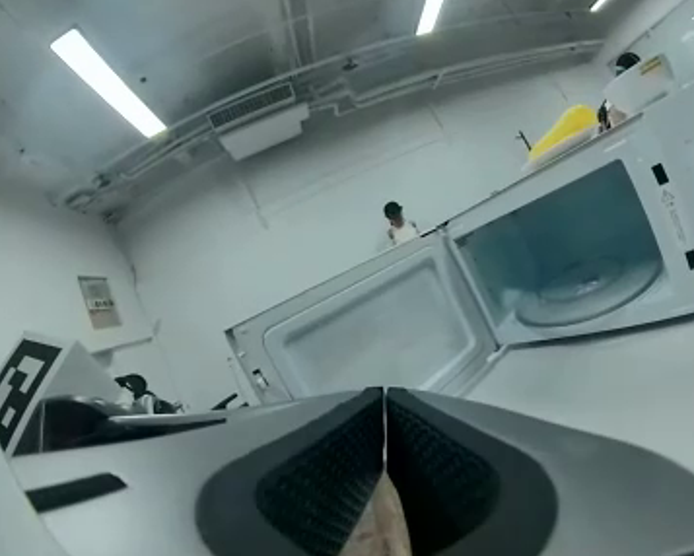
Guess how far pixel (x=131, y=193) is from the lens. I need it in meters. Estimated at 3.22 meters.
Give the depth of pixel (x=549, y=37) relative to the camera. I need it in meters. Looks like 2.75 meters.
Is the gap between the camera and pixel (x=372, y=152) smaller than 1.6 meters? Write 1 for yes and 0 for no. 0
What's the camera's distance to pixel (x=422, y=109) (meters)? Around 3.23 meters.
